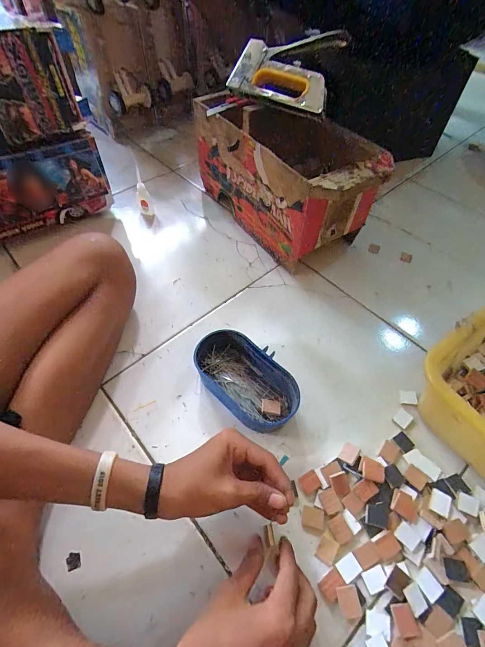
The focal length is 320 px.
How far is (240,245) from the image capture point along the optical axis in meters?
0.62

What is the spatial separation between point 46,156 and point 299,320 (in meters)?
0.50

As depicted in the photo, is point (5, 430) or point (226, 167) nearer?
point (5, 430)

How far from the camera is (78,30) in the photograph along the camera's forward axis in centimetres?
74.4

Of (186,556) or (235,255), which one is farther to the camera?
(235,255)

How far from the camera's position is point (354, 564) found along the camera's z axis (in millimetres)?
344

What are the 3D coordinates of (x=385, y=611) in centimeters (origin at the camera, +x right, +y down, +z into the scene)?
(14.2, 28.7, 32.4)

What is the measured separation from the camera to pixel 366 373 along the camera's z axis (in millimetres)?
481

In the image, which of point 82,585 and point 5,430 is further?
point 82,585

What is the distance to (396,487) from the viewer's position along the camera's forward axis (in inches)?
15.00

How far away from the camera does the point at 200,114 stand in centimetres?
65.6

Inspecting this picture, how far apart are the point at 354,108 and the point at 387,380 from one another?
54.4 cm

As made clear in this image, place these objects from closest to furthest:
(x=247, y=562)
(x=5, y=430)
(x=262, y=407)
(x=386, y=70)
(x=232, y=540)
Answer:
(x=5, y=430), (x=247, y=562), (x=232, y=540), (x=262, y=407), (x=386, y=70)

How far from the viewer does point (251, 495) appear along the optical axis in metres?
0.32

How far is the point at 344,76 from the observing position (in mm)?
566

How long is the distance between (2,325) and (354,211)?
542 millimetres

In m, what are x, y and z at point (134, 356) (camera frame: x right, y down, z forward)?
(-0.163, 0.050, 0.490)

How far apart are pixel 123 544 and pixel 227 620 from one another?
14.7cm

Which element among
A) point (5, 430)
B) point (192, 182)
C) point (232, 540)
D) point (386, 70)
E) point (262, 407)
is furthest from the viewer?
point (192, 182)

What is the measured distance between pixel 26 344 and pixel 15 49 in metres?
0.41

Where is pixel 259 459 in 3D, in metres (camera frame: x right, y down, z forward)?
(0.017, 0.139, 0.333)

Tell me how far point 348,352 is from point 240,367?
0.566 ft

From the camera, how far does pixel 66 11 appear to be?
2.320 ft
